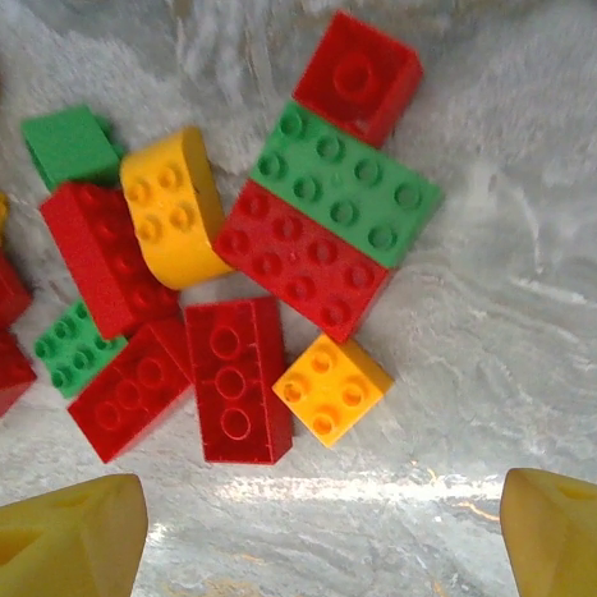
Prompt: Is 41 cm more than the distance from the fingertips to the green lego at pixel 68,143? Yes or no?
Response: Yes

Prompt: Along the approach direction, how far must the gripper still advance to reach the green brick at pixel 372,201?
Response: About 10.0 cm

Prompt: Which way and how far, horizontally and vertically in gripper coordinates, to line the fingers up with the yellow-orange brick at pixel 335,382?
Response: Right 0.5 cm / down 3.1 cm

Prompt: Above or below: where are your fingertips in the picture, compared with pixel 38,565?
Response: Above

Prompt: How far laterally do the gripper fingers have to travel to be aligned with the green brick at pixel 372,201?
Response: Right 1.8 cm

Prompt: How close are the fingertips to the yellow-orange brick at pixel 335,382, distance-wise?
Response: About 9.0 cm

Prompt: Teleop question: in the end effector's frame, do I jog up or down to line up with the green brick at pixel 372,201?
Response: Up

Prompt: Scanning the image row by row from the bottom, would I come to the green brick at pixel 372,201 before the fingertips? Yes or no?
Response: No

